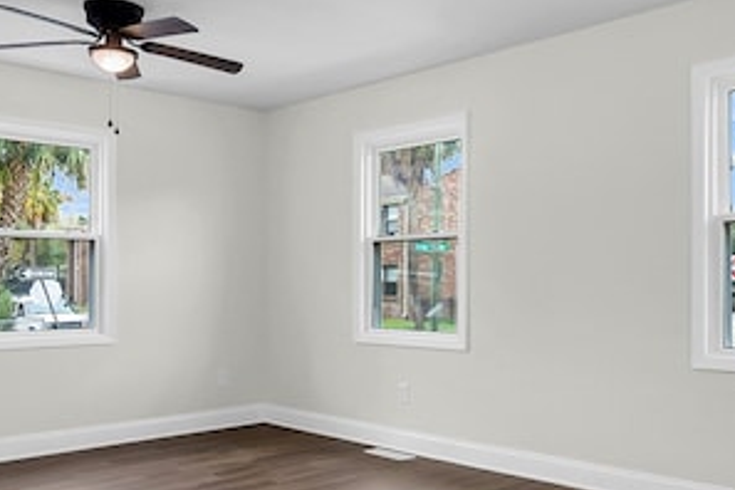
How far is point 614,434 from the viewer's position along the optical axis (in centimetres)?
436

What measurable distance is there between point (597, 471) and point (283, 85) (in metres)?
3.49

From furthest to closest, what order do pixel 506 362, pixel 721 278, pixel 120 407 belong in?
1. pixel 120 407
2. pixel 506 362
3. pixel 721 278

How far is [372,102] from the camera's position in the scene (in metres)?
5.94

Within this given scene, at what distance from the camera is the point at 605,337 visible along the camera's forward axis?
14.5ft

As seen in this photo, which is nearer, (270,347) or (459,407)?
(459,407)

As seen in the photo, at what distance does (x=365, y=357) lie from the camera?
19.4 feet

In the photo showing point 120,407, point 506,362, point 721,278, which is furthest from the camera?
point 120,407

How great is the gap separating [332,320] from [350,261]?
50cm

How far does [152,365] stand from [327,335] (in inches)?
53.6

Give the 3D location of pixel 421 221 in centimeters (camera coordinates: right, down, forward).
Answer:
(40, -16, 569)

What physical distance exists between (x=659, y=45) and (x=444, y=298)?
7.08 ft

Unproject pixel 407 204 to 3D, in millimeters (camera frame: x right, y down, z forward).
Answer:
(295, -295, 5825)

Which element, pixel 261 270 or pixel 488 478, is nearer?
pixel 488 478

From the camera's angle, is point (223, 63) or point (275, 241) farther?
point (275, 241)

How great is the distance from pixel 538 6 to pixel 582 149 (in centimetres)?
87

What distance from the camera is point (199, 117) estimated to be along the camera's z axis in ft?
20.9

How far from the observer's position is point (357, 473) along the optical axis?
488 cm

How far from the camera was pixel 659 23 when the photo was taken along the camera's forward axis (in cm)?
427

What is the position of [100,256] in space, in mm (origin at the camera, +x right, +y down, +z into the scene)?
(-1953, 88, 5812)

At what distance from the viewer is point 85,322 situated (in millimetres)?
5791

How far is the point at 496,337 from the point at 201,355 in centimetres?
254

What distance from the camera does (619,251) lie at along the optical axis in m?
4.39
